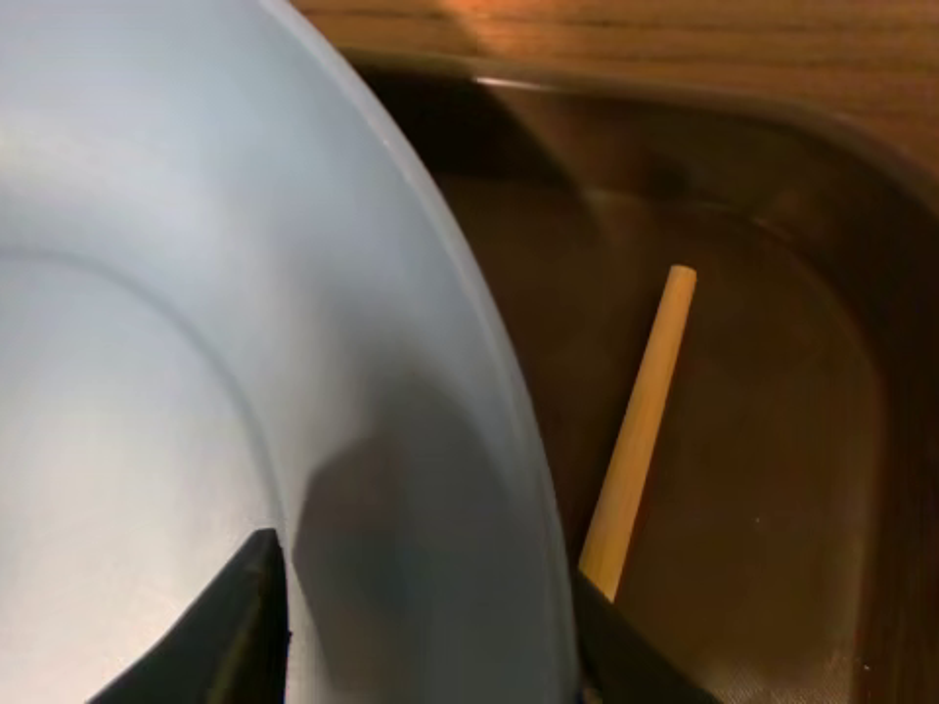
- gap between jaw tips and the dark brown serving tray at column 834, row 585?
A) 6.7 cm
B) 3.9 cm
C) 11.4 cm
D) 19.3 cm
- A
